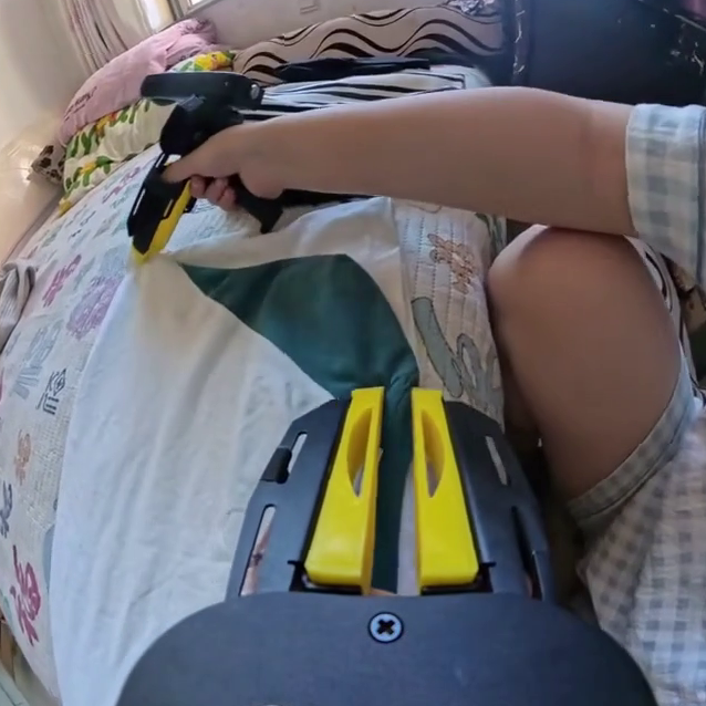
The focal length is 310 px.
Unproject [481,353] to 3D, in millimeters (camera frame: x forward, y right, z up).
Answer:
(239, 105, 1)

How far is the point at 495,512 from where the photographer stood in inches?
2.57

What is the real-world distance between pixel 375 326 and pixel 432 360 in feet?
0.150

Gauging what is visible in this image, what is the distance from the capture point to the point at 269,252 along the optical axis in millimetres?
311

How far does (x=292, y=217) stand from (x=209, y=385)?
20.8 cm

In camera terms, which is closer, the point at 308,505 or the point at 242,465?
the point at 308,505

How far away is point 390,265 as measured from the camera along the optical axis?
0.254 meters

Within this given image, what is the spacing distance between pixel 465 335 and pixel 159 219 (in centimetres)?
30.9

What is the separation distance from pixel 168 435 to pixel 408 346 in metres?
0.202

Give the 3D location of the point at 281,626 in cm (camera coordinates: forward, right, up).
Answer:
(4.2, -1.5, -4.8)

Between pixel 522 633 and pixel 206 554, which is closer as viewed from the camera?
pixel 522 633

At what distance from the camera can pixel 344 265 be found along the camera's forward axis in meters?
0.246

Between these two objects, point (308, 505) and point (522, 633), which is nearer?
point (522, 633)

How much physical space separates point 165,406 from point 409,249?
0.808 ft

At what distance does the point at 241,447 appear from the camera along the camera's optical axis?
0.195 metres

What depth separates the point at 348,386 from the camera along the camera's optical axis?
0.643ft

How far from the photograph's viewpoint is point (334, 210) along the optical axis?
31.3cm

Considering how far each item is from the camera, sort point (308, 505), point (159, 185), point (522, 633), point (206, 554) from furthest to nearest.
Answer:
point (159, 185), point (206, 554), point (308, 505), point (522, 633)

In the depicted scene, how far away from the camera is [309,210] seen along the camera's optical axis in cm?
33.4

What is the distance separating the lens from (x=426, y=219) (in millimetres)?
286

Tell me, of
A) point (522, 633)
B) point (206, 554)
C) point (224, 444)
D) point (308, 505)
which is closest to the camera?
point (522, 633)

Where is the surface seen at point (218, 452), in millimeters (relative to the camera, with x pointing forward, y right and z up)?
(202, -96, -67)

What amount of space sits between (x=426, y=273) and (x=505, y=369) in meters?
0.111
